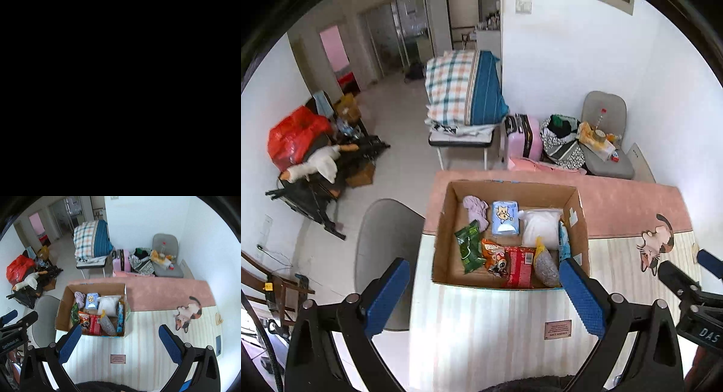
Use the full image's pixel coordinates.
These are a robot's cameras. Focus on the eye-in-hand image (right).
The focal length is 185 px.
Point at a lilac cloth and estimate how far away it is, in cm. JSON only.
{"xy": [476, 208], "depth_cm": 48.6}
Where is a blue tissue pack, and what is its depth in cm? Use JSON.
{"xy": [505, 219], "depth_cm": 49.1}
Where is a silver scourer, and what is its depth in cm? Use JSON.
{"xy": [546, 265], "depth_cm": 39.4}
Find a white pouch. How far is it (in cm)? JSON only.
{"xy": [539, 226], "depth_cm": 44.2}
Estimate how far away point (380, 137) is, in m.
1.922
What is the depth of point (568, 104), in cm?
106.7
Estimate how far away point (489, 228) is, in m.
0.508
